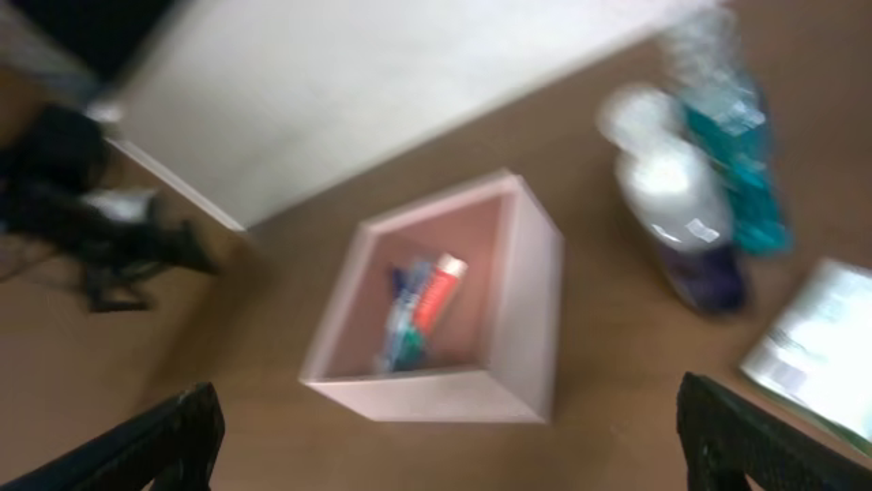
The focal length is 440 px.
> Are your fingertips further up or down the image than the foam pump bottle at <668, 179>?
down
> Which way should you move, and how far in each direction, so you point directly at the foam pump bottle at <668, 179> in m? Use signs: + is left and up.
[-0.128, 0.004]
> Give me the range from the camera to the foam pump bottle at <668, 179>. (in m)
0.239
